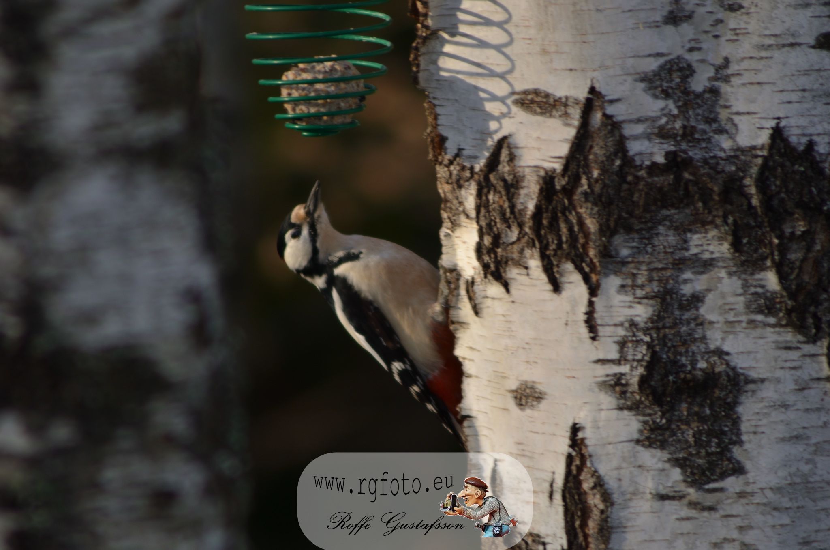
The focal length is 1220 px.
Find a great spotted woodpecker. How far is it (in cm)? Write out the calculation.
Pixel: (381, 304)
Opposite edges: (296, 207), (463, 441)
Apparent size = √((463 - 296)² + (441 - 207)²) = 287 px
True size ≈ 18.5 cm
Depth = focal length × true size / apparent size = 1220 × 18.5 / 287 = 78.6 cm
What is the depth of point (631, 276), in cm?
49.7
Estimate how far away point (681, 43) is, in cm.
48.2
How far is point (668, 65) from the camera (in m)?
0.484
